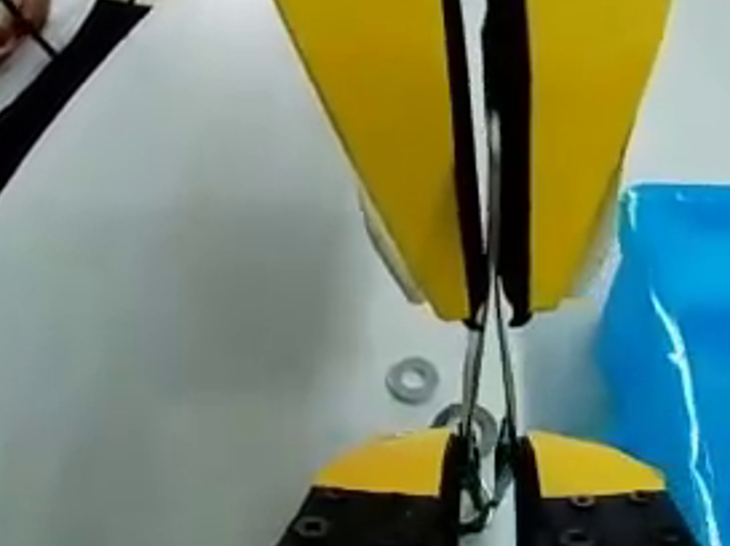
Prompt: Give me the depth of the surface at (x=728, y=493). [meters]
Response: 0.131 meters

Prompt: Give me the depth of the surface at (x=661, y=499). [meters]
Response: 0.077 meters

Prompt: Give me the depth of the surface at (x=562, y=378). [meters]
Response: 0.166 meters

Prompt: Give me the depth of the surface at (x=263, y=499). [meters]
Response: 0.152 meters

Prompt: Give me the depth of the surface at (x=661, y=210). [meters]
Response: 0.142 meters

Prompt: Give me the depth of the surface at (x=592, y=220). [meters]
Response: 0.063 meters

